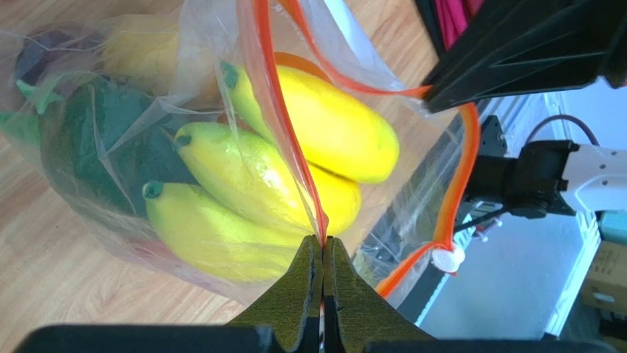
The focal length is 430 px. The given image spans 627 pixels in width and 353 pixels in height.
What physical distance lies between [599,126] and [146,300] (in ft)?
2.657

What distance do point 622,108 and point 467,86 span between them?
0.690 m

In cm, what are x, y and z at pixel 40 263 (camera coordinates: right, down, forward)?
(-18.1, 5.8, 28.6)

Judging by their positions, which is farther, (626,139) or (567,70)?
(626,139)

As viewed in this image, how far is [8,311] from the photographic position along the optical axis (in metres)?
0.277

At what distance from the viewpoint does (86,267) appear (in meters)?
0.304

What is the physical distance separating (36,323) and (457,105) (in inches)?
11.81

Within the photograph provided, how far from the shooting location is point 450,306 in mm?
601

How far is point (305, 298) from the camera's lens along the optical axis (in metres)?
0.091

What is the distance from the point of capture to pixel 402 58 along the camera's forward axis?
494mm

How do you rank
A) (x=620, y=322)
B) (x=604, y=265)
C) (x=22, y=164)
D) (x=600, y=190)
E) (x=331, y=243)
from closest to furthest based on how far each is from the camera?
1. (x=331, y=243)
2. (x=22, y=164)
3. (x=600, y=190)
4. (x=604, y=265)
5. (x=620, y=322)

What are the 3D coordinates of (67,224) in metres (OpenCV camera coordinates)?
(-0.167, 0.033, 0.294)

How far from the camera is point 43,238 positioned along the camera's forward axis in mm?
286

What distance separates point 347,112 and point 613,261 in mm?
3501

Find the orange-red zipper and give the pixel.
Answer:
(464,164)

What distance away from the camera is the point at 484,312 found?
668mm

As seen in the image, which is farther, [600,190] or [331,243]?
[600,190]

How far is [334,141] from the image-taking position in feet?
0.567
